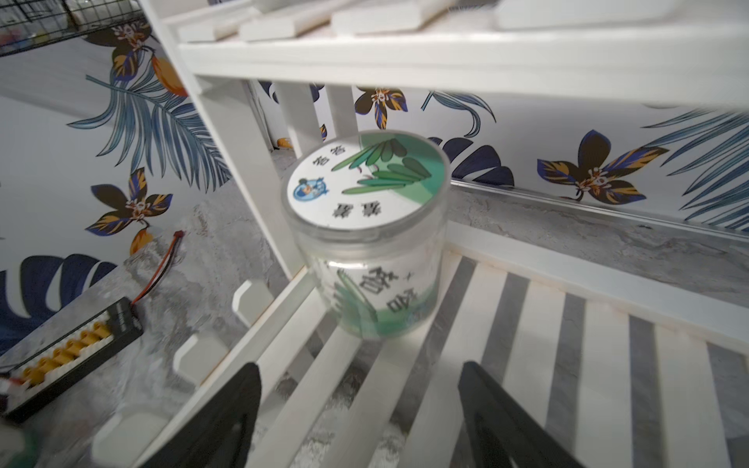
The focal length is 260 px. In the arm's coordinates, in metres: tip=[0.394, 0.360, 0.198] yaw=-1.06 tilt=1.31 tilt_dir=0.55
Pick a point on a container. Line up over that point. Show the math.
Container: at (365, 192)
Where the gripper would land: (379, 424)
Offset right in the picture ~ 0.005 m, ignoring height (the point only appears left of the landing spot because of the viewpoint)
Offset up in the picture ~ 0.062 m
Picture right, in the arm's axes = (cos(yaw), sin(yaw)) = (cos(-1.06), sin(-1.06)) = (0.489, -0.872)
Picture up, in the arm's axes = (-sin(yaw), cos(yaw)) = (0.872, 0.489)
Move = offset right * picture right + offset up * picture up = 0.005 * (0.489, -0.872) + 0.062 * (0.872, 0.489) = (0.057, 0.026) m
New position = tip + move = (0.394, 0.360) + (0.057, 0.026) = (0.451, 0.386) m
Length of the move = sqrt(0.057**2 + 0.026**2) = 0.063 m
Lined up before moving (within 0.02 m)? 0.063 >= 0.02, so no
